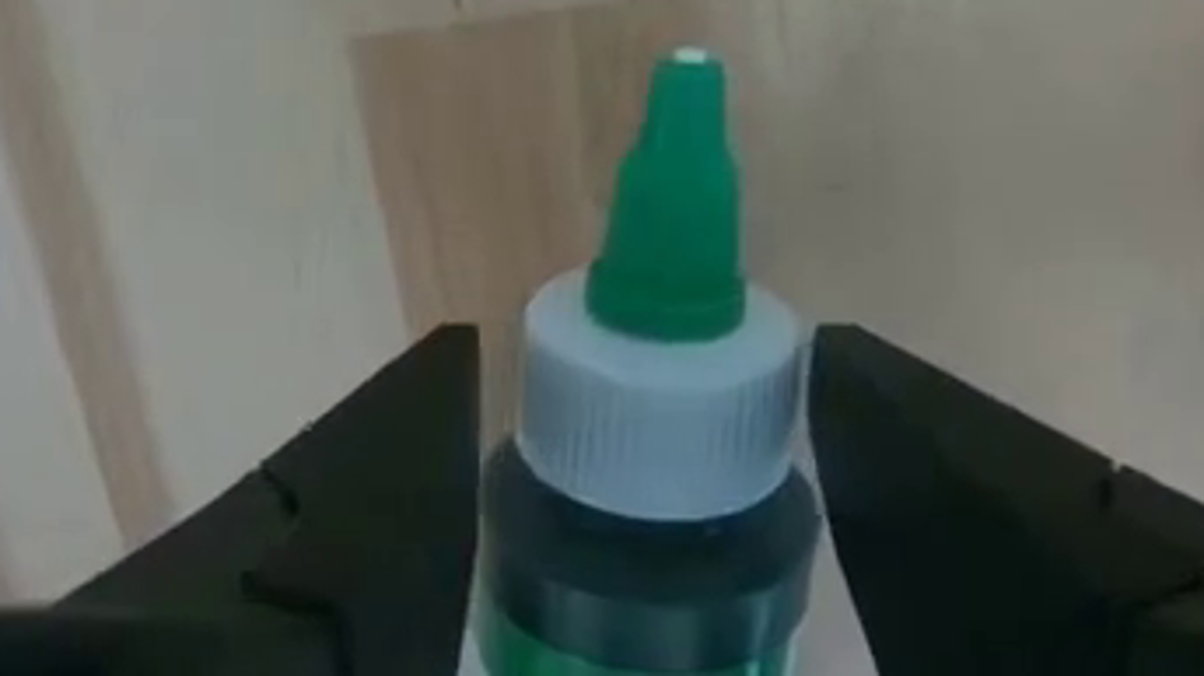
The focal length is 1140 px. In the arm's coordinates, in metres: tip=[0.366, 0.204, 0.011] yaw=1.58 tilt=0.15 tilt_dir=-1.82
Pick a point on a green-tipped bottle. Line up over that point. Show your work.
Green-tipped bottle: at (649, 499)
Where the gripper would land: (649, 365)
Gap right in the picture ~ 0.001 m
Gap up in the picture ~ -0.005 m
Picture right, in the arm's axes = (cos(yaw), sin(yaw)) = (cos(1.58), sin(1.58)) = (-0.009, 1.000)
Picture up, in the arm's axes = (-sin(yaw), cos(yaw)) = (-1.000, -0.009)
Move = gap right * picture right + gap up * picture up = 0.001 * (-0.009, 1.000) + (-0.005) * (-1.000, -0.009) = (0.005, 0.001) m
New position = tip + move = (0.366, 0.204) + (0.005, 0.001) = (0.371, 0.205) m
Length of the move = sqrt(0.005**2 + 0.001**2) = 0.005 m
Lined up before the move (within 0.02 m)? 0.005 < 0.02, so yes
